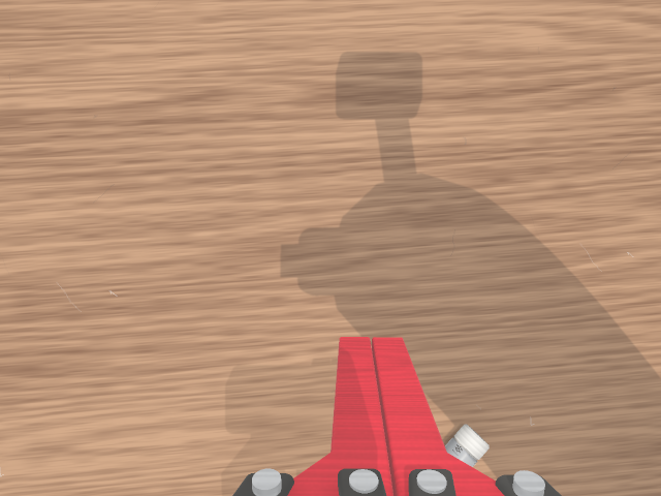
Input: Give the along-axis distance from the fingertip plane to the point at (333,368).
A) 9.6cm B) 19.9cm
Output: A
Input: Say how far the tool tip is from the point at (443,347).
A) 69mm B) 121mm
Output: B
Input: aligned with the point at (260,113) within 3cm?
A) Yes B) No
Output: B
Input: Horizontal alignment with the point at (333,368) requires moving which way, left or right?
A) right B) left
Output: B
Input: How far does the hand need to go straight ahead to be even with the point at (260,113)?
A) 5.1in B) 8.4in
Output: A
